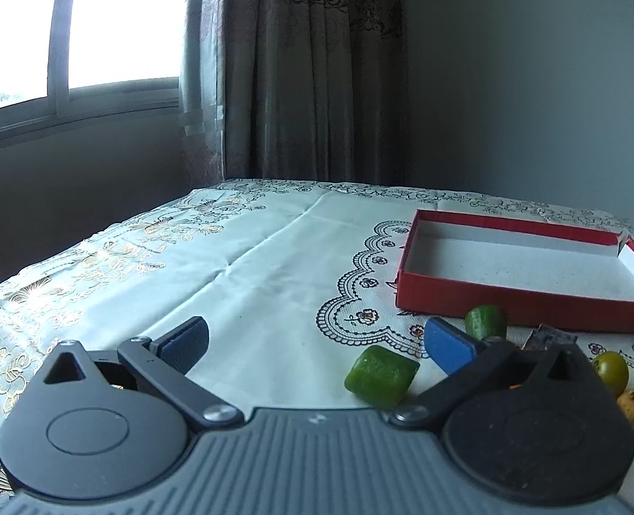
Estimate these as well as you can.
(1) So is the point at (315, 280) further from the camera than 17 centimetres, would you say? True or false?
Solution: True.
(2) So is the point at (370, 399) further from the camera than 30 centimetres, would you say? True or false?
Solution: False.
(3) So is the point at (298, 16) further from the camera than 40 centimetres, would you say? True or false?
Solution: True.
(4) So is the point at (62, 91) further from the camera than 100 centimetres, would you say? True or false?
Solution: False.
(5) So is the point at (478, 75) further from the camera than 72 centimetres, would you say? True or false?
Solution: True.
